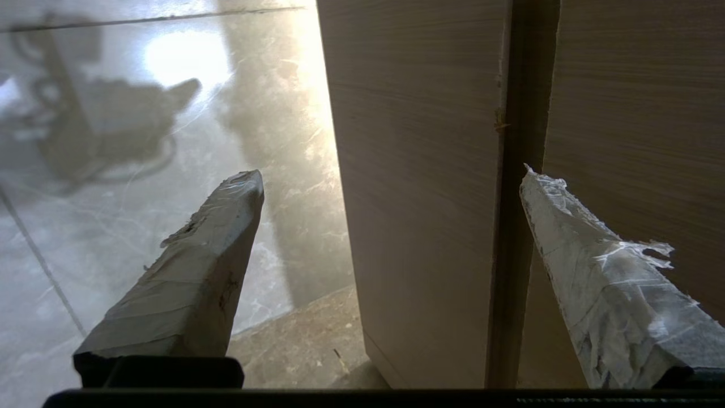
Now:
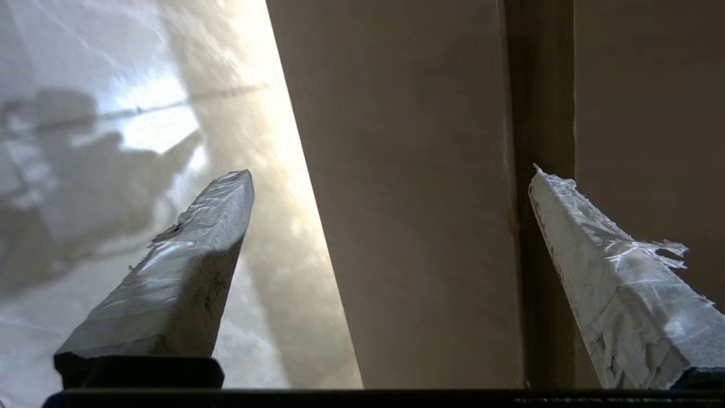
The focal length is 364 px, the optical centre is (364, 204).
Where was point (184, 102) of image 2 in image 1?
[214, 13]
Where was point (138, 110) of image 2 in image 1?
[173, 17]
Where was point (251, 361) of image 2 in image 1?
[258, 269]
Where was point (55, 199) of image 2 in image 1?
[95, 94]
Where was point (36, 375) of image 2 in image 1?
[74, 250]
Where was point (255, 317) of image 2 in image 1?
[265, 230]
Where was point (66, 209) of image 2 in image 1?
[104, 105]
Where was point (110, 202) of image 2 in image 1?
[143, 103]
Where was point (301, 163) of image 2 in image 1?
[321, 91]
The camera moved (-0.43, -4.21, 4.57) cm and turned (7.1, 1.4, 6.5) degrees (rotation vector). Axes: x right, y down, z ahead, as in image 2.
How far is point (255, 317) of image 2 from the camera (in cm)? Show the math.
Same point in image 1: (265, 230)
Lens distortion: small
Without the rotation = (265, 230) rotated by (-7.1, -1.4, -6.5) degrees = (260, 288)
Disparity in y = 288 - 317 = -29 px
Pixels from centre = 288 - 204 = 84 px
Depth = (focal length · move down - pixels from centre · move ahead) / disparity = (364 · (-4.21) - 84 · 4.57) / (-29) = (-1532.44 - 383.88) / (-29) = -1916.32 / (-29) = 66.1 cm
